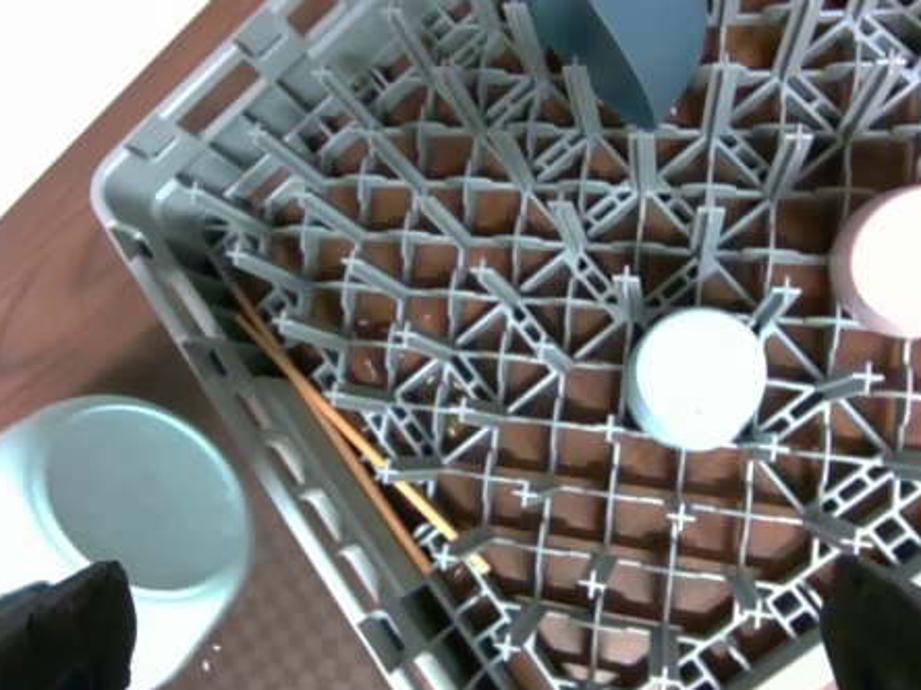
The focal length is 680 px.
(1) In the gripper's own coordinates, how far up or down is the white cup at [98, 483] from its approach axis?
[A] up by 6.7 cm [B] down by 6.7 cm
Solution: B
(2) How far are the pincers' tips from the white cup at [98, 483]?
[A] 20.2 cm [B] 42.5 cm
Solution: A
